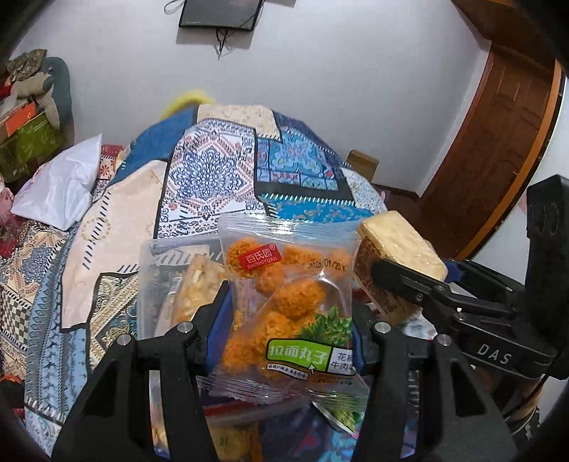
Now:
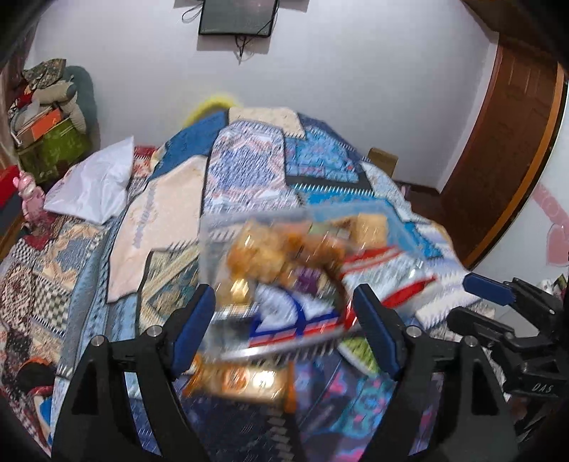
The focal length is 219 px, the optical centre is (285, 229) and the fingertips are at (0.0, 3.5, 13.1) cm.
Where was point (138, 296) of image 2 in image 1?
[87, 330]
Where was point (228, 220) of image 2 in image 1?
[182, 241]
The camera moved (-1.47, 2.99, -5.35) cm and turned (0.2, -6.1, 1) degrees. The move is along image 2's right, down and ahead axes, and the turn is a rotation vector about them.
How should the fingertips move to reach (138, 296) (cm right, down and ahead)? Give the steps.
Match in image 1: (87, 330)
Lens distortion: too large to triangulate
Estimated depth ≈ 22.2 cm
Right of the camera ≈ -18.5 cm
Down from the camera ≈ 8.5 cm
Offset = (right, down, depth) - fingertips = (-18.5, 8.5, 22.2) - (0.0, 3.5, 13.1) = (-18.5, 5.0, 9.1) cm
If I closed now, would that point be between the fingertips? no
